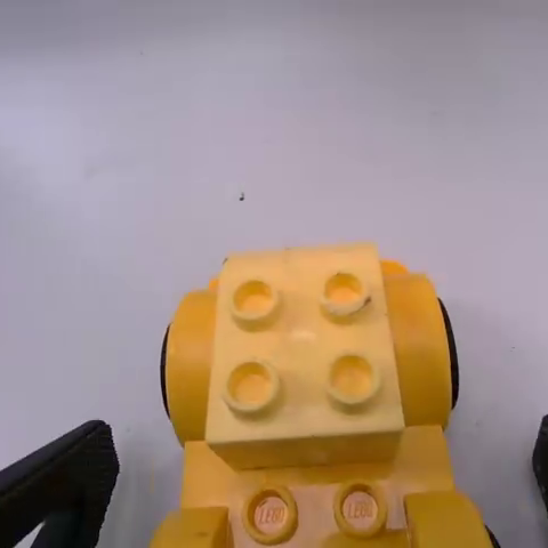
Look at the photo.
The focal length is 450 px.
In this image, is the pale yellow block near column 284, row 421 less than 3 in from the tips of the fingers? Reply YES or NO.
YES
